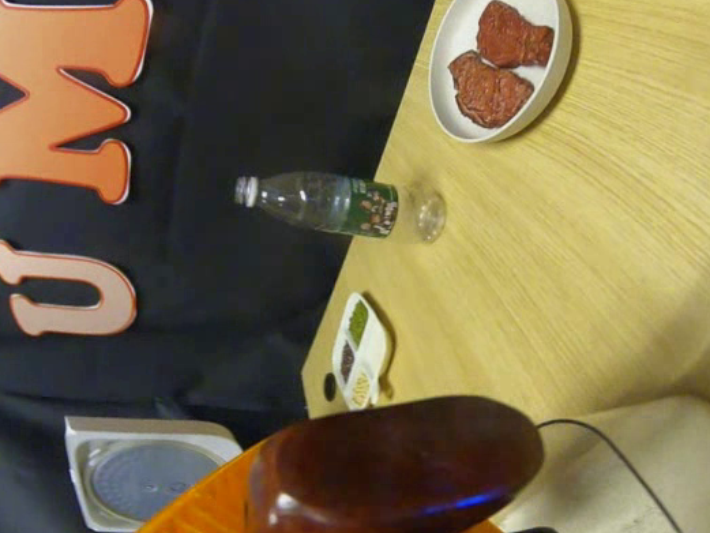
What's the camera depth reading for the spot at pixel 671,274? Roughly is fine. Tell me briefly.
It's roughly 22 centimeters from the lens.
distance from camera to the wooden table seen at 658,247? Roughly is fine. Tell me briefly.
Its depth is about 23 centimeters.
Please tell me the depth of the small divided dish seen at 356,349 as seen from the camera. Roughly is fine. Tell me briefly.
66 centimeters.
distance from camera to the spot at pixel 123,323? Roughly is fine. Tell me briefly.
Depth: 88 centimeters.
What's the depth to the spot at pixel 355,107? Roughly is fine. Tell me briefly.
It's roughly 65 centimeters from the lens.
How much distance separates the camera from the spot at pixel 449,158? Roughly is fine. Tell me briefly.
Estimated at 49 centimeters.
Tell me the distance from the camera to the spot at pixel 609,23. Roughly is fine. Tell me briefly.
Roughly 25 centimeters from the viewpoint.
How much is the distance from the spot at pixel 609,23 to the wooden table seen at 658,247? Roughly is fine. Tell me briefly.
Close to 19 centimeters.
